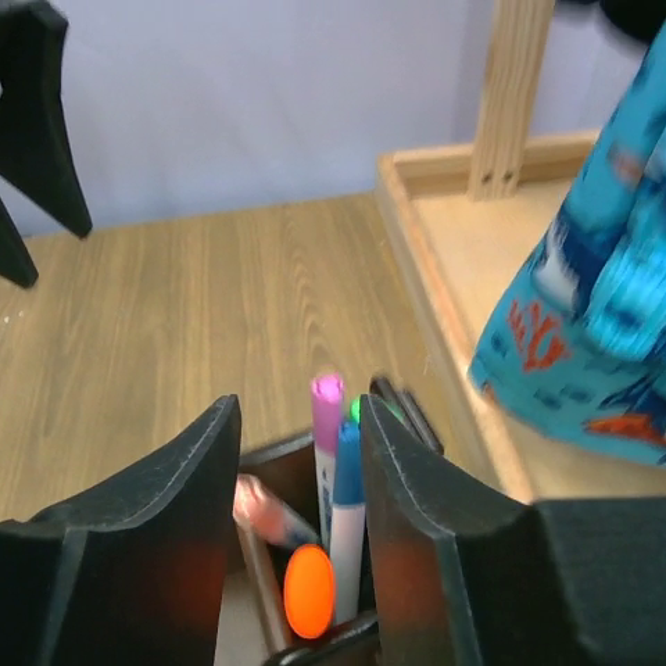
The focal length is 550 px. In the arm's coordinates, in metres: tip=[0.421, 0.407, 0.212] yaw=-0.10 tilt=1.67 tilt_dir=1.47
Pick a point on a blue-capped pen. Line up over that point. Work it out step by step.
Blue-capped pen: pixel (347, 465)
Going straight down, the gripper lands at: (316, 548)
Error right in the image ≈ 0.013 m
Error up in the image ≈ 0.011 m
Image right, in the arm's axes = (cos(yaw), sin(yaw)) = (cos(-0.10), sin(-0.10)) = (0.995, -0.100)
Image up, in the arm's axes = (-sin(yaw), cos(yaw)) = (0.100, 0.995)
Move = error right × image right + error up × image up = 0.013 × (0.995, -0.100) + 0.011 × (0.100, 0.995) = (0.014, 0.010) m
Target = tip + move = (0.421, 0.407) + (0.014, 0.010) = (0.435, 0.417) m
Distance to move = √(0.014² + 0.010²) = 0.017 m
Lined up before moving (within 0.02 m)? 0.017 < 0.02, so yes
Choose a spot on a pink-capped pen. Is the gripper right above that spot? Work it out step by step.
Pink-capped pen: pixel (329, 396)
Going straight down, the gripper lands at: (316, 548)
Error right in the image ≈ 0.008 m
Error up in the image ≈ 0.032 m
Image right, in the arm's axes = (cos(yaw), sin(yaw)) = (cos(-0.10), sin(-0.10)) = (0.995, -0.100)
Image up, in the arm's axes = (-sin(yaw), cos(yaw)) = (0.100, 0.995)
Move = error right × image right + error up × image up = 0.008 × (0.995, -0.100) + 0.032 × (0.100, 0.995) = (0.011, 0.031) m
Target = tip + move = (0.421, 0.407) + (0.011, 0.031) = (0.432, 0.438) m
Distance to move = √(0.011² + 0.031²) = 0.033 m
Lined up (within 0.02 m)? 0.033 ≥ 0.02, so no
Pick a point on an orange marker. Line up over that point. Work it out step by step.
Orange marker: pixel (310, 590)
Going straight down, the gripper lands at: (316, 548)
Error right in the image ≈ 0.000 m
Error up in the image ≈ -0.030 m
Image right, in the arm's axes = (cos(yaw), sin(yaw)) = (cos(-0.10), sin(-0.10)) = (0.995, -0.100)
Image up, in the arm's axes = (-sin(yaw), cos(yaw)) = (0.100, 0.995)
Move = error right × image right + error up × image up = 0.000 × (0.995, -0.100) + (-0.030) × (0.100, 0.995) = (-0.003, -0.030) m
Target = tip + move = (0.421, 0.407) + (-0.003, -0.030) = (0.418, 0.377) m
Distance to move = √((-0.003)² + (-0.030)²) = 0.030 m
Lined up before moving (within 0.02 m)? 0.030 ≥ 0.02, so no
